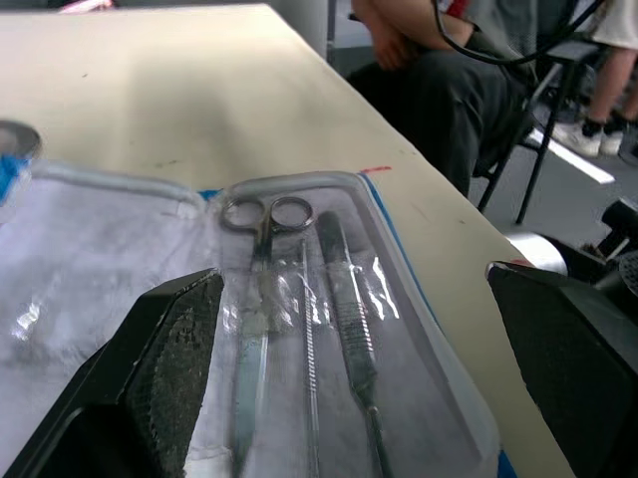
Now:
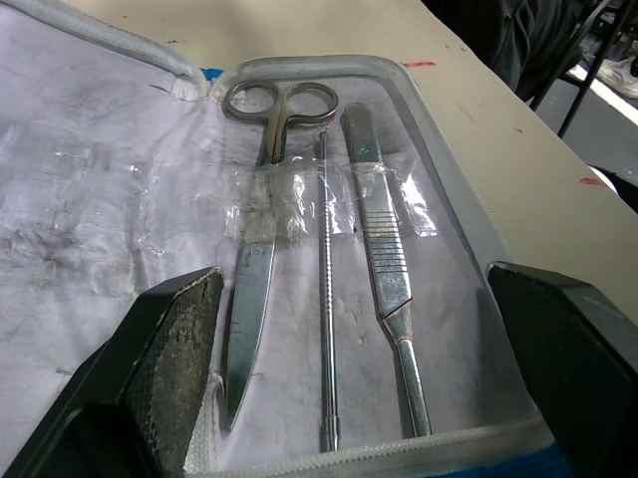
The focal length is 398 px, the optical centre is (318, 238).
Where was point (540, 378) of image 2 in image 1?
on the gripper
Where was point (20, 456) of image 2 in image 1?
on the gripper
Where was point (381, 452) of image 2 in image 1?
out of view
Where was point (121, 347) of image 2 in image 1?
on the gripper
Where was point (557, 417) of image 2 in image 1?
on the gripper
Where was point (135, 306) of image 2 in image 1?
on the gripper
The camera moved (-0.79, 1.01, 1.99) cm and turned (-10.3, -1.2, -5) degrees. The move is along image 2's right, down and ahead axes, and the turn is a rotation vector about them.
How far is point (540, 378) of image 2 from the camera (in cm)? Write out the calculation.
Same point in image 1: it moves with the camera, so can't triangulate
Depth ≈ 7.6 cm
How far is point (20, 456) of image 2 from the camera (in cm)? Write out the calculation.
Same point in image 1: it moves with the camera, so can't triangulate
Depth ≈ 5.3 cm
